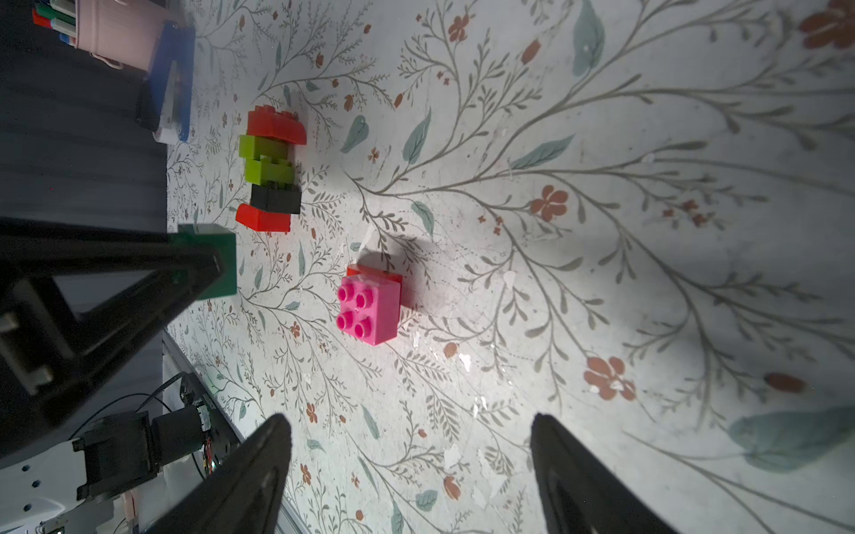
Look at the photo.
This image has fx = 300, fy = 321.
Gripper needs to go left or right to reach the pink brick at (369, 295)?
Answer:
left
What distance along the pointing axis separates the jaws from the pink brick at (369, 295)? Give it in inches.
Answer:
around 3 inches
